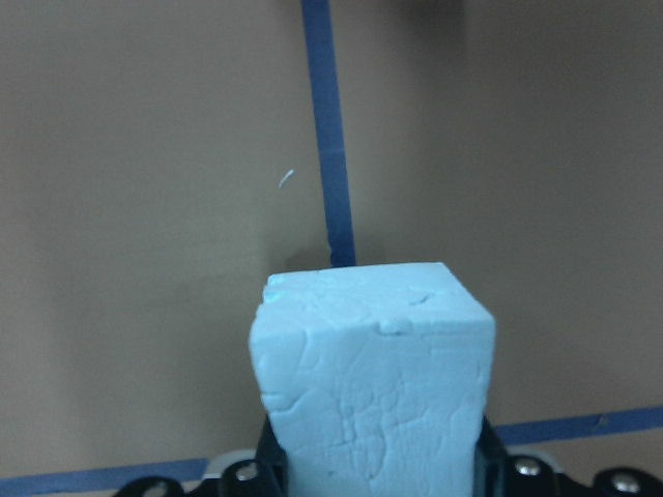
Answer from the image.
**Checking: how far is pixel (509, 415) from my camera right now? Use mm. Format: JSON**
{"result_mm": 219}

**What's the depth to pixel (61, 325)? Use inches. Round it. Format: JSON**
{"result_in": 8}

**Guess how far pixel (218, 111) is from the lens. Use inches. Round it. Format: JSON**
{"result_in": 7}

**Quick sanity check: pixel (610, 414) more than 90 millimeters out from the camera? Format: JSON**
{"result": true}

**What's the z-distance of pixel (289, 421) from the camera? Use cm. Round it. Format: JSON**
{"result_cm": 12}

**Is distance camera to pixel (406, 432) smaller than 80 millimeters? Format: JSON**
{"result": false}

